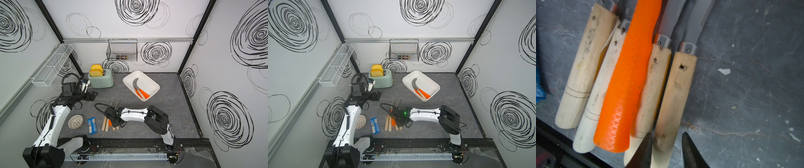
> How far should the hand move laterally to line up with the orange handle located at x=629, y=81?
left: 31 millimeters
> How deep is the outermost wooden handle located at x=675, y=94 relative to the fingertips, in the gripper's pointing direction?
5 millimeters
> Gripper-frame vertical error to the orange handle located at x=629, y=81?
up: 56 millimeters
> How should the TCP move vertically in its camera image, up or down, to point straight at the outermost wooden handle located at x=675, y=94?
up
